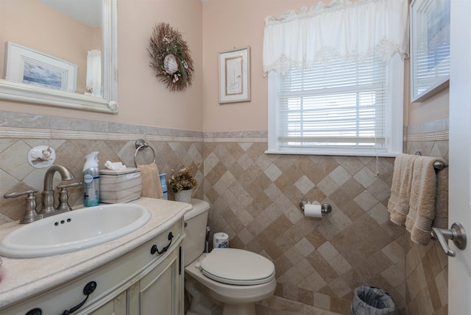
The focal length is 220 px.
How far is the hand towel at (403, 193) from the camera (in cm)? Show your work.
Opposite edges: (408, 154), (394, 223)
Physical span ≈ 35.4 cm
Span in pixels = sqrt((408 - 394)^2 + (223 - 154)^2) = 70 px
Distance = focal length * physical span / span in pixels = 220 * 35.4 / 70 = 111.3 cm
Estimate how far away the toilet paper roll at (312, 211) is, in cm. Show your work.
Opposite edges: (303, 210), (321, 210)
Physical span ≈ 13.3 cm
Span in pixels = 321 - 303 = 18 px
Distance = focal length * physical span / span in pixels = 220 * 13.3 / 18 = 162.6 cm
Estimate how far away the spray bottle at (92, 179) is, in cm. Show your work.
Opposite edges: (90, 152), (92, 206)
Physical span ≈ 26.5 cm
Span in pixels = sqrt((92 - 90)^2 + (206 - 152)^2) = 54 px
Distance = focal length * physical span / span in pixels = 220 * 26.5 / 54 = 108.0 cm
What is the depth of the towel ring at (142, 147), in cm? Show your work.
Opposite edges: (137, 139), (137, 167)
Physical span ≈ 18.2 cm
Span in pixels = 167 - 139 = 28 px
Distance = focal length * physical span / span in pixels = 220 * 18.2 / 28 = 143.0 cm
